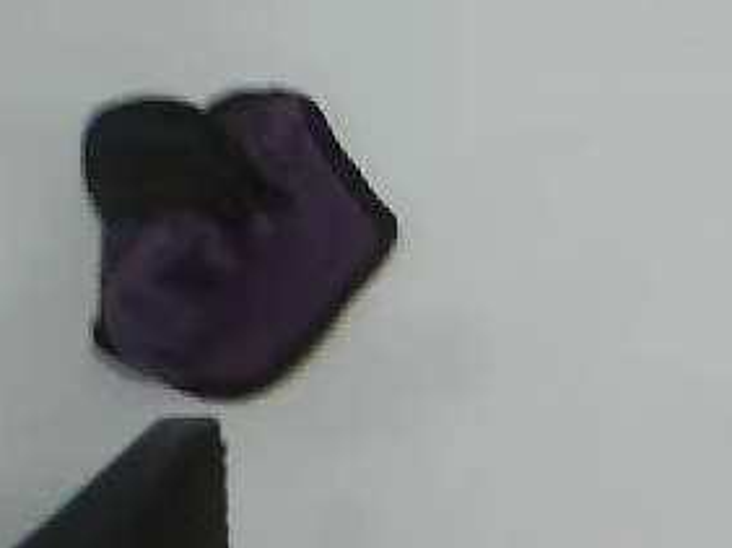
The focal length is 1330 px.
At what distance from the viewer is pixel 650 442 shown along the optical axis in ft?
1.391

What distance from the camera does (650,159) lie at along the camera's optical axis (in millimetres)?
484

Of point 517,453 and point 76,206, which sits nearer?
point 517,453

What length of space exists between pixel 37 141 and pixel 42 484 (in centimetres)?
15.8

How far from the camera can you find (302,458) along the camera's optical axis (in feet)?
1.476

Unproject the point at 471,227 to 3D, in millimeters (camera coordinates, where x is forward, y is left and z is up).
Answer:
(485, -38, 17)

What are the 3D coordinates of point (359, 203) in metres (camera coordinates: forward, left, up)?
(0.482, 0.002, 0.025)

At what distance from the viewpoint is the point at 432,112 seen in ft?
1.706

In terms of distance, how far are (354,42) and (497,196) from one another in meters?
0.105

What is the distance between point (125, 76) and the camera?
568 mm

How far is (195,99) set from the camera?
55.1 cm

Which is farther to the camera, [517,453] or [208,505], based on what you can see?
[517,453]

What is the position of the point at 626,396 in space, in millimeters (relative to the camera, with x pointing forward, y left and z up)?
(434, -85, -40)

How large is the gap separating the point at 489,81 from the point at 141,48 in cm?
15.6

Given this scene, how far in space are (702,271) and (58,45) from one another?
0.301 meters

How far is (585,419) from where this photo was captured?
0.434m

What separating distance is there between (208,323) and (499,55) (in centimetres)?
16.7

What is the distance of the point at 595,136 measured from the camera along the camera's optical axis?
49.5cm

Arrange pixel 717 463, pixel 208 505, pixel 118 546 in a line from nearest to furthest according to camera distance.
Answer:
pixel 118 546 → pixel 208 505 → pixel 717 463

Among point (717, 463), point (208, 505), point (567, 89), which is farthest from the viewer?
point (567, 89)

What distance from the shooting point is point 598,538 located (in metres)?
0.410

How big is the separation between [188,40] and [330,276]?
16.0 cm
